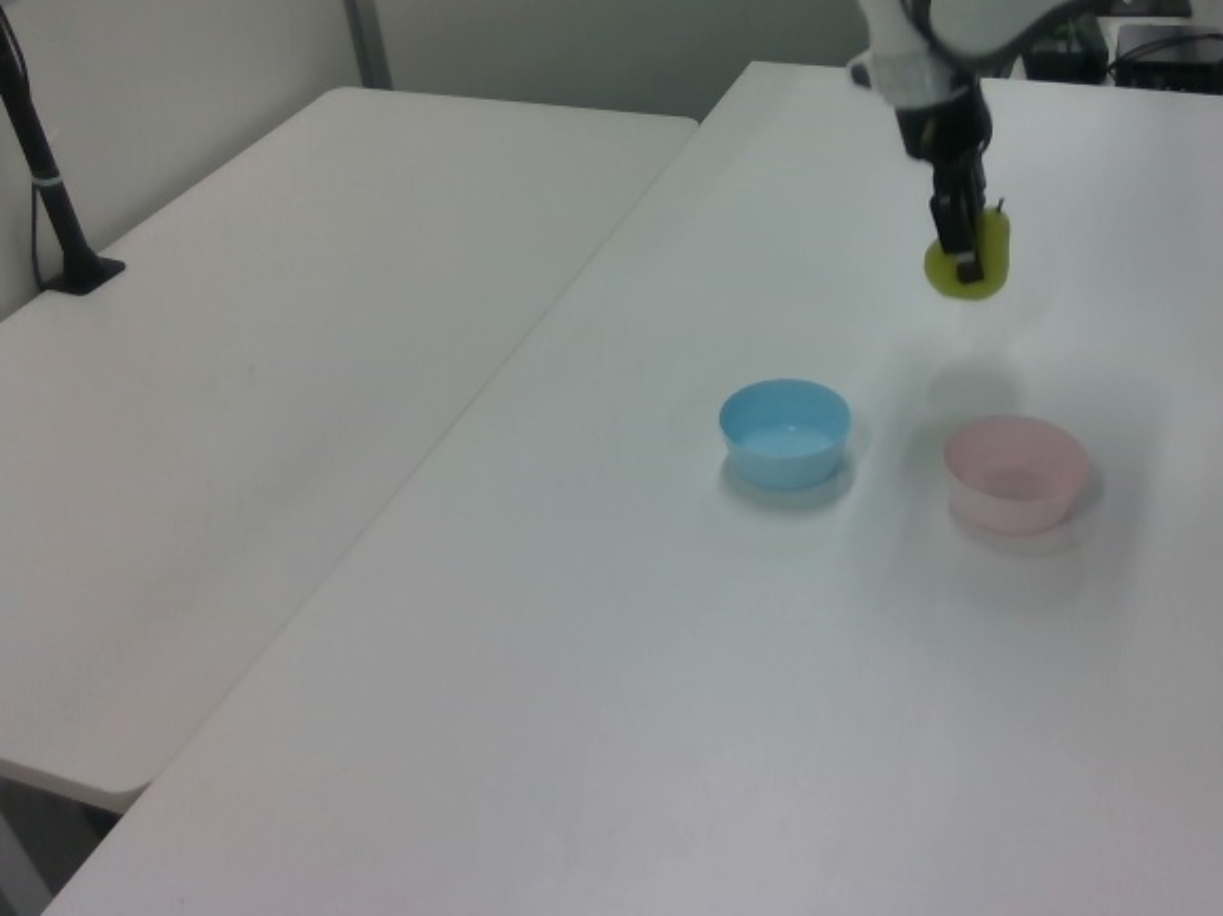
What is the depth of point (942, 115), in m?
1.084
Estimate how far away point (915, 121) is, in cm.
109.7
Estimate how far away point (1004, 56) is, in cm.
94.4
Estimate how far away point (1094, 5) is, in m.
0.901
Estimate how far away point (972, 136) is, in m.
1.099
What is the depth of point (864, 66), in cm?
112.5
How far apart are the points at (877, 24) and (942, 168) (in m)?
0.137
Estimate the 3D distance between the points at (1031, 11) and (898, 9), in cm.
14.8
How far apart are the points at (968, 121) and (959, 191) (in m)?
0.061
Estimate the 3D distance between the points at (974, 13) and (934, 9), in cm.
3.0
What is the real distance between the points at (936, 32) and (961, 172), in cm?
19.8
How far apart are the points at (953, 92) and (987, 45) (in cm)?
13.5
